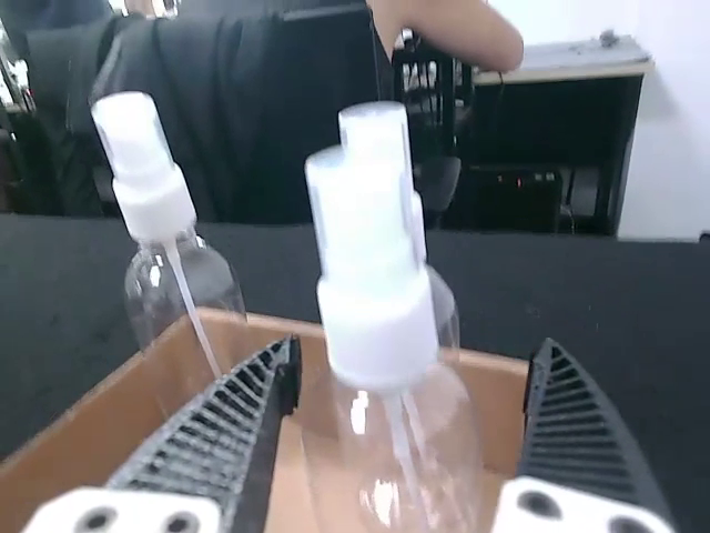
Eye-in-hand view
In camera coordinates, the surface at column 31, row 254 has a depth of 38 cm.
From the viewpoint of this photo, the surface at column 657, row 138 is 161 cm away.
Measured in 3D, the distance from the surface at column 250, row 19 to the surface at column 636, row 274 is 48 cm.
The surface at column 636, row 274 sits 29 cm from the camera.
The camera's distance to the surface at column 114, row 222 comes out to 42 cm.
Straight-line distance, the surface at column 318, row 42 to the surface at column 114, row 222: 31 cm.
